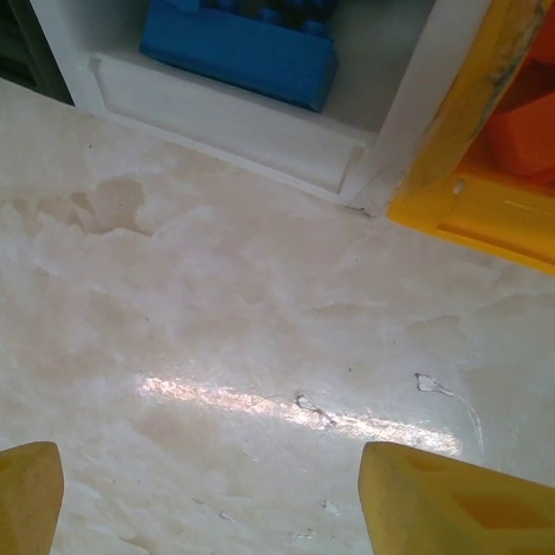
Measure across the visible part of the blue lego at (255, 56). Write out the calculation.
Real span ≈ 6.3 cm
Edges: (147, 56), (335, 56)
Apparent span = 335 - 147 = 188 px
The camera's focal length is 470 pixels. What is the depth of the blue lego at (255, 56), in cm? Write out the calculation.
Depth = focal length × real span / apparent span = 470 × 6.3 / 188 = 15.8 cm
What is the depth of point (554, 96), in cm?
12.7
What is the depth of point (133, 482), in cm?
25.8
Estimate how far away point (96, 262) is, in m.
0.231
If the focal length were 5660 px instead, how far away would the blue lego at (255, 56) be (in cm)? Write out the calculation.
Depth = focal length × real span / apparent span = 5660 × 6.3 / 188 = 189.7 cm
